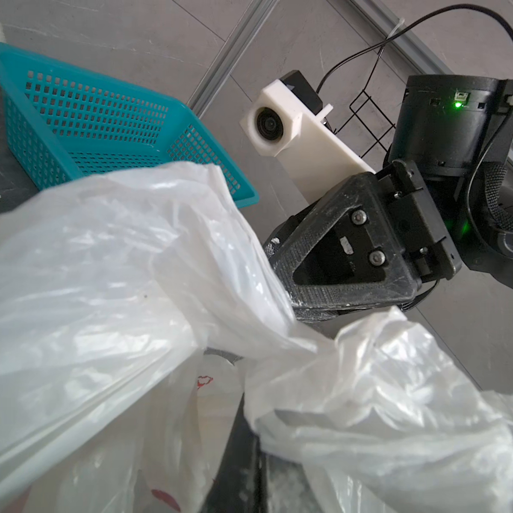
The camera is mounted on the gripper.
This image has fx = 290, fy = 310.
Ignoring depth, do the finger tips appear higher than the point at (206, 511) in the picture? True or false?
true
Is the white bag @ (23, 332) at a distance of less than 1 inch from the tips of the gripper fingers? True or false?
false
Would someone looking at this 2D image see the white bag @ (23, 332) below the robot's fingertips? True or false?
false
